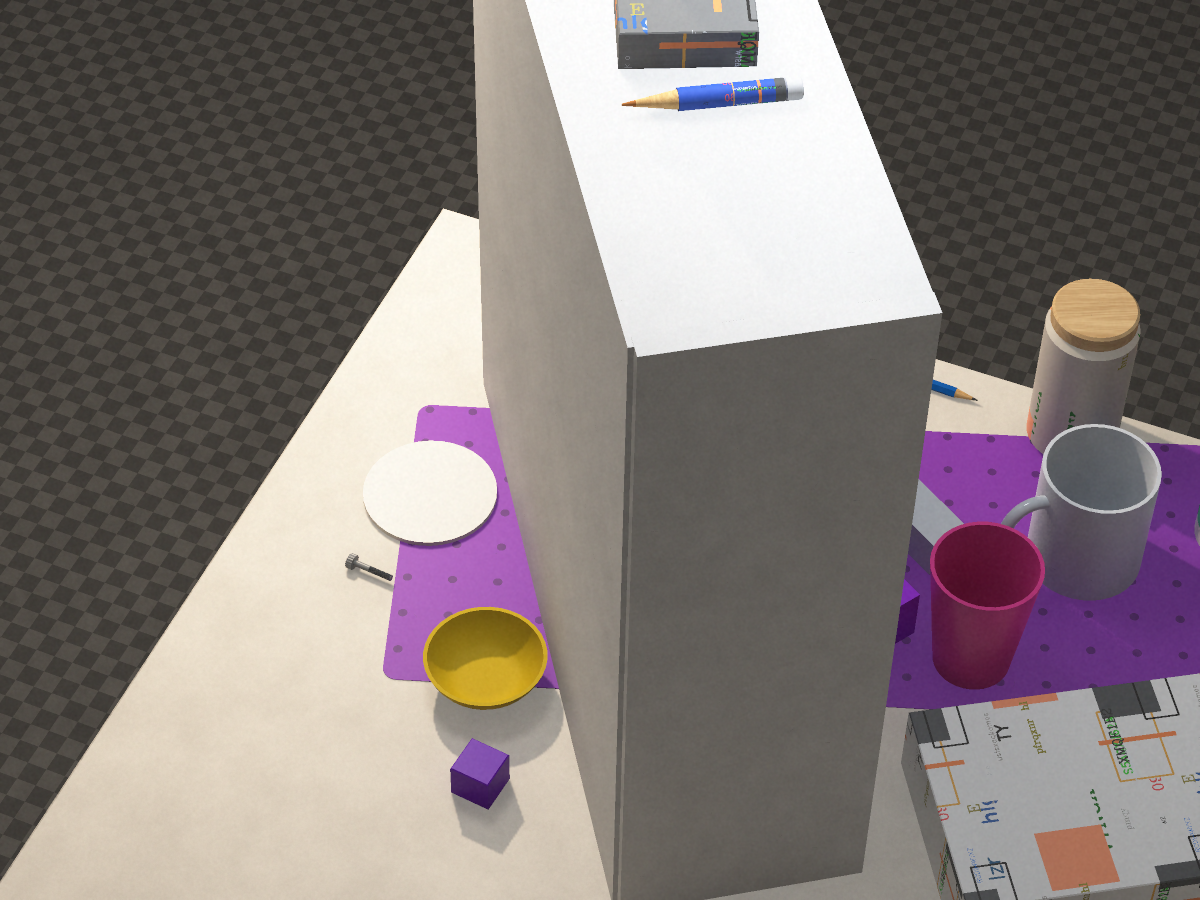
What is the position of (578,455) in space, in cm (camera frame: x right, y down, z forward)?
(-1.4, 0.3, 184.0)

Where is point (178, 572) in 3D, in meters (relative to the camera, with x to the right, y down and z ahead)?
(-0.433, 0.126, 3.001)

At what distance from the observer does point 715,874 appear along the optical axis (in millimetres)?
1986

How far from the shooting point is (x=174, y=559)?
301.2cm

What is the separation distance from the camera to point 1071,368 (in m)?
2.190

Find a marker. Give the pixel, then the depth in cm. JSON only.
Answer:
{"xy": [725, 94], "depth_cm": 170.4}

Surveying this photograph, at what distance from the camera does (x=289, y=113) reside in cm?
346.5

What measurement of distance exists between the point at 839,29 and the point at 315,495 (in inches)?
60.24

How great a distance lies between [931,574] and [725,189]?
489 millimetres

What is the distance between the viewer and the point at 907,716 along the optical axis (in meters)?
2.112

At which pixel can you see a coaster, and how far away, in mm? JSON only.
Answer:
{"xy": [430, 493], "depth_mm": 2241}

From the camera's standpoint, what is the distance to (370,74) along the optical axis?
11.523 feet

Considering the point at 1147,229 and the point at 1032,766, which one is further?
the point at 1147,229

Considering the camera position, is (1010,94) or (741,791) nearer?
(741,791)

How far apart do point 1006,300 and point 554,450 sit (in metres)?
1.418

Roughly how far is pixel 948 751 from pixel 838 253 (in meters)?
0.508

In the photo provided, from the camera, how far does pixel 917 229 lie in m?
3.347

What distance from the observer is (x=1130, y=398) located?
125.09 inches

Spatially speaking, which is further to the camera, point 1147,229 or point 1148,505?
point 1147,229
